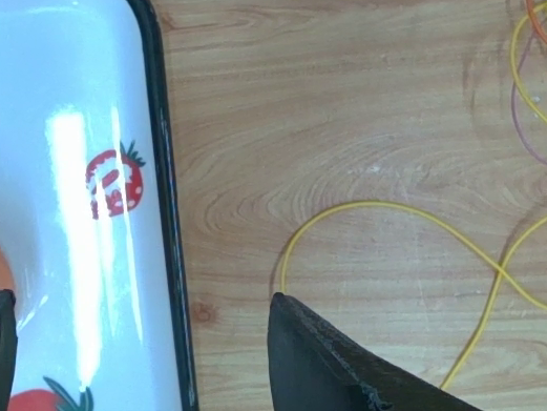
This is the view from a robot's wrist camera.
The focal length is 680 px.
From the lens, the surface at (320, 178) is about 34 cm away.
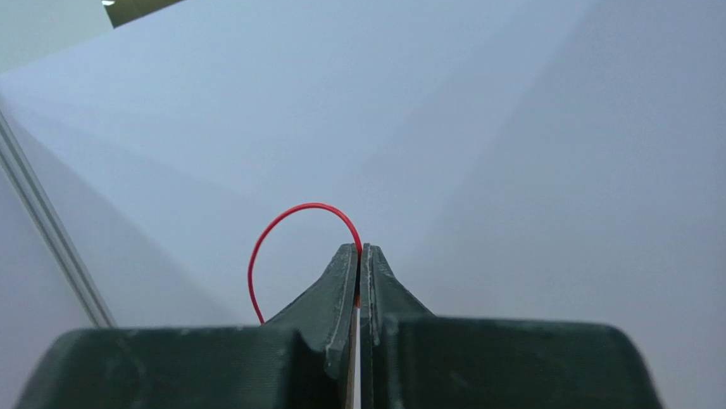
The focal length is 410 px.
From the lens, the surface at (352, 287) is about 10 cm away.
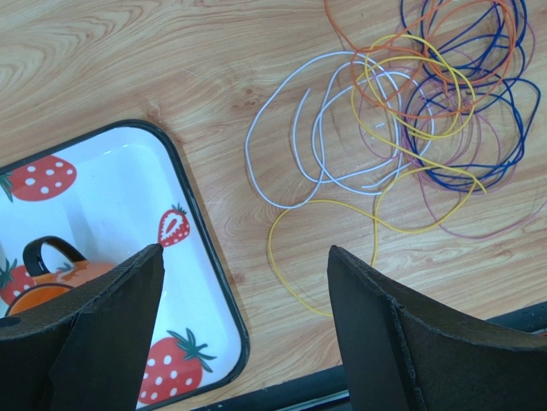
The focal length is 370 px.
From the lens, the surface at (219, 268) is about 34 cm away.
